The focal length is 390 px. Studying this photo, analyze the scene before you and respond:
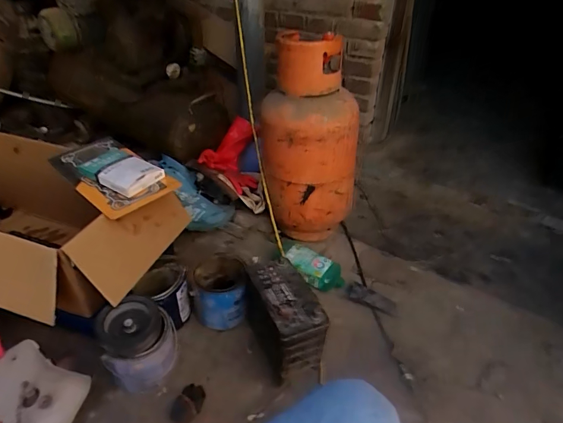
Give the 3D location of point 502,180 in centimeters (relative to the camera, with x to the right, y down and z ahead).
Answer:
(81.5, -11.3, 143.9)

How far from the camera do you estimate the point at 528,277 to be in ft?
3.885

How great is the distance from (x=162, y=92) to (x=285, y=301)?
1052 mm

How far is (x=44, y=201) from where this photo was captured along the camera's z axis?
56.15 inches

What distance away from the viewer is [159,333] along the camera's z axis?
917 mm

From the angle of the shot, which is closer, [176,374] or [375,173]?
[176,374]

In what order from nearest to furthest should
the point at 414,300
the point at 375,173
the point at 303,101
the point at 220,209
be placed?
the point at 303,101 → the point at 414,300 → the point at 220,209 → the point at 375,173

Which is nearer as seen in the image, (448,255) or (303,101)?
(303,101)

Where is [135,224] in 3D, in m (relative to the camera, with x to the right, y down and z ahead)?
(-0.379, 0.035, 1.008)

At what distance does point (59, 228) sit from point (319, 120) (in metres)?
1.051

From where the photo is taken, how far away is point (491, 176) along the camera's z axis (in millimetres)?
1464

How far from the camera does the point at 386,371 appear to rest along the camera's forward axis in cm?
98.2

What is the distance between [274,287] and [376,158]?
92.3 centimetres

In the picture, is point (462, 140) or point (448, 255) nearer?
point (448, 255)

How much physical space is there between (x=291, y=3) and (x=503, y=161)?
1.046 m

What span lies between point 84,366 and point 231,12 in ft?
5.013

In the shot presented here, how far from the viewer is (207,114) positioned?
5.107 ft

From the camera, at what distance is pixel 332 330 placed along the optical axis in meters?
1.109

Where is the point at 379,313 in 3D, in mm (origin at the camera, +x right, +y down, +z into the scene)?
(293, 305, 1160)

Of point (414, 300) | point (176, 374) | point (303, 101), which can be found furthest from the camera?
point (414, 300)

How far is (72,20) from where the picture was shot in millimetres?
1675

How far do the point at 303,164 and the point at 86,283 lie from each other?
66.6 centimetres

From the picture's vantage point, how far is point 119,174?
3.330ft
